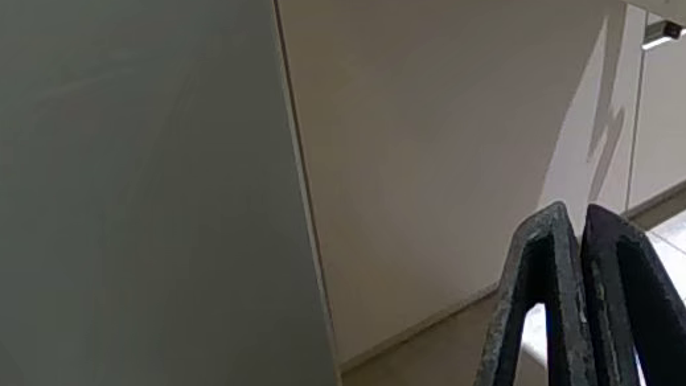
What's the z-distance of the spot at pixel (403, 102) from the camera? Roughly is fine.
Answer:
It's roughly 1.2 metres from the lens.
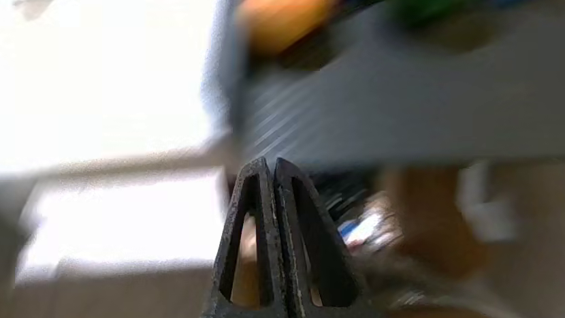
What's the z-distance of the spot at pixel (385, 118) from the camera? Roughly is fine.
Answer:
It's roughly 0.3 metres from the lens.
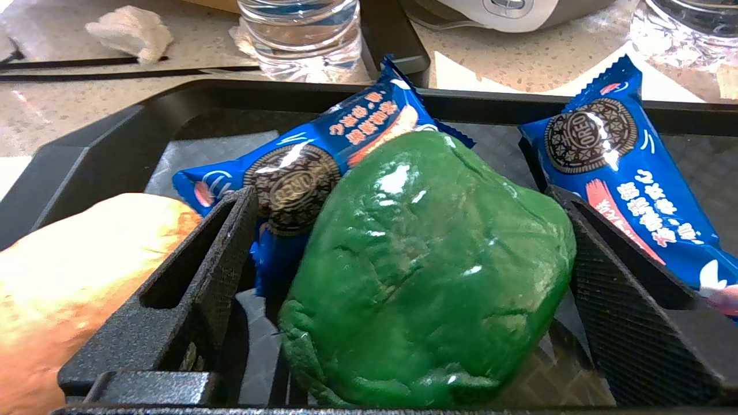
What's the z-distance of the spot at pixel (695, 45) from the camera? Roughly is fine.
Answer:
It's roughly 0.2 metres from the lens.
